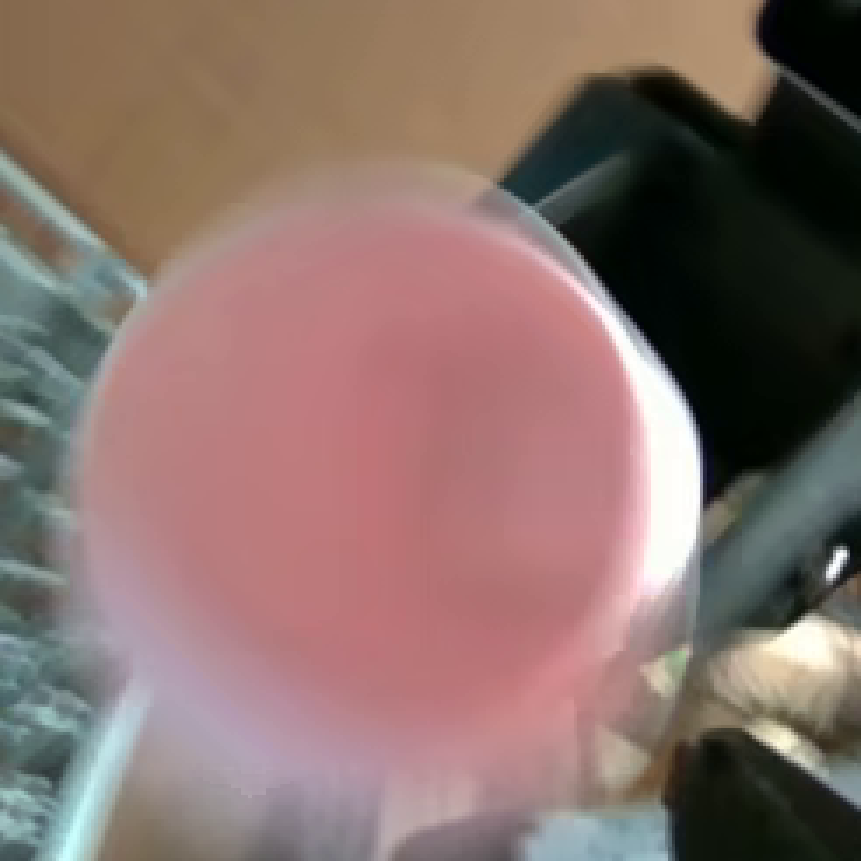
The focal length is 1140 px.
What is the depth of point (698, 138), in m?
0.231
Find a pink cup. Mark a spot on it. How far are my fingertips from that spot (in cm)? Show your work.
Where the fingertips would meet: pixel (290, 789), depth: about 9.5 cm
Pink cup: pixel (390, 439), depth: about 12.5 cm
Forward = object depth - fingertip depth = 12.5 - 9.5 = 3.0 cm
Right of the fingertips: about 1.1 cm
Down from the fingertips: about -2.8 cm
Distance = sqrt(forward^2 + right^2 + down^2) = sqrt(3.0^2 + 1.1^2 + (-2.8)^2) = 4.2 cm
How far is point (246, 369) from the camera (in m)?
0.120
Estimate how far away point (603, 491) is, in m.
0.124
